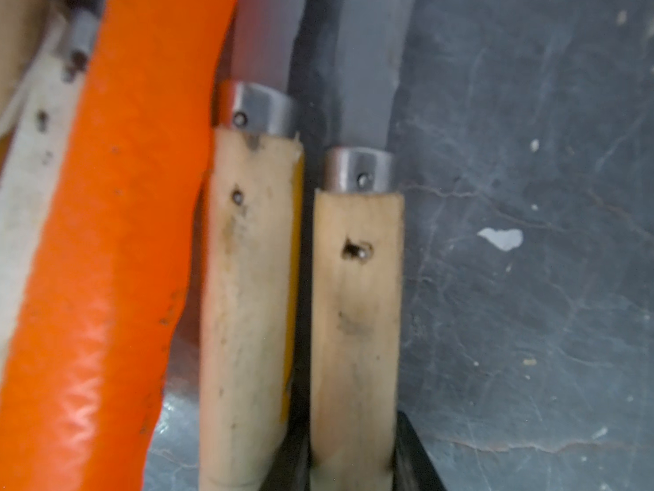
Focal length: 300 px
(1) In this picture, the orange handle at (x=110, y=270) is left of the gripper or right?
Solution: left
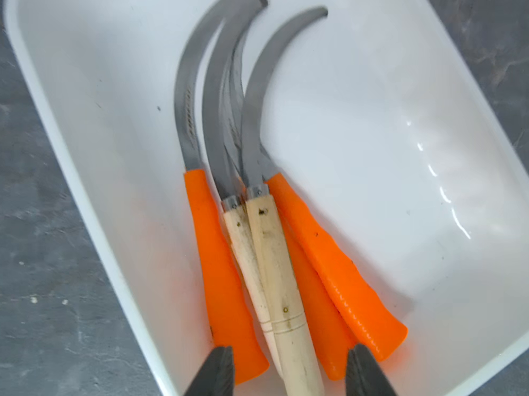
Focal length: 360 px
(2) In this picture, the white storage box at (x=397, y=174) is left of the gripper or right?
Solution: right
